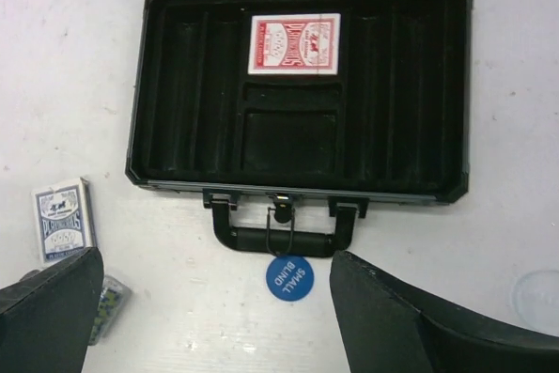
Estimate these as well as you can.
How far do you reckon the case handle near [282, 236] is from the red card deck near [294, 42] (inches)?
7.7 inches
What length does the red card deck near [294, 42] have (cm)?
8.9 centimetres
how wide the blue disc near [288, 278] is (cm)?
4.9 centimetres
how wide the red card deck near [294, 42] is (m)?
0.062 metres
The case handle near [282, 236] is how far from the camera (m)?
0.405 metres
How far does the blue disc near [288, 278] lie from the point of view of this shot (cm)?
41.9 centimetres
